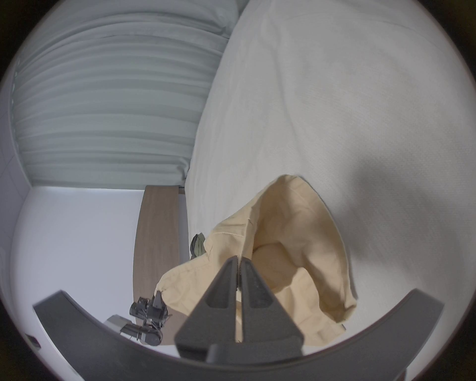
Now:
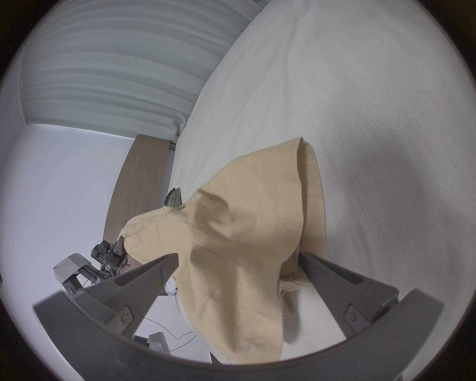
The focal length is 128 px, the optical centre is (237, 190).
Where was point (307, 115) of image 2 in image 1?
[326, 171]
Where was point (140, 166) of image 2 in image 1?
[156, 216]
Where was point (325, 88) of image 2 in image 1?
[336, 142]
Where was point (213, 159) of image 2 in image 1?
[236, 209]
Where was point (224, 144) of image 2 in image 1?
[245, 195]
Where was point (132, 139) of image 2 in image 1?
[142, 191]
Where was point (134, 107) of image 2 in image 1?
[137, 161]
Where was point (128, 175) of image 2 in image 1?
[146, 227]
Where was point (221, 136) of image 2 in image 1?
[238, 186]
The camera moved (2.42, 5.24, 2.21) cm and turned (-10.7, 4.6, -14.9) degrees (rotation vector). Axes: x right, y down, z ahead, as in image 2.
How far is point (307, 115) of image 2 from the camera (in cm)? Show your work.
Same point in image 1: (326, 171)
Lens distortion: too large to triangulate
Estimated depth ≈ 10.3 cm
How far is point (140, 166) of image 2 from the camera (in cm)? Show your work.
Same point in image 1: (156, 216)
Lens distortion: too large to triangulate
Estimated depth ≈ 101.9 cm
